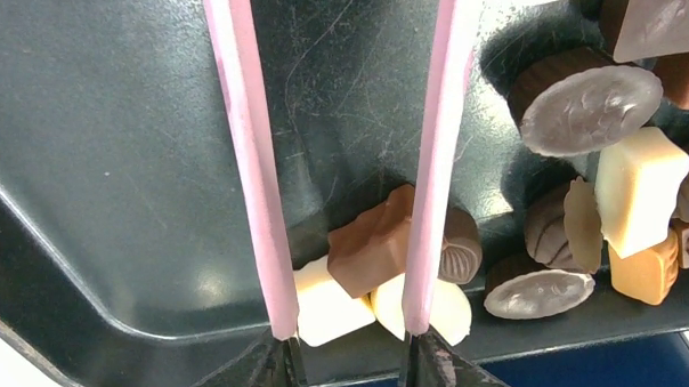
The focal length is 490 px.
Planning a pinch grasp on the chocolate @ (583, 101): how wide is it?
Approximately 32 mm
How far is the chocolate @ (583, 101) located from the black tray @ (56, 198)?
Approximately 148 mm
Which sits further from the lens, the long pink tweezers @ (264, 201) or the chocolate @ (583, 101)?
The chocolate
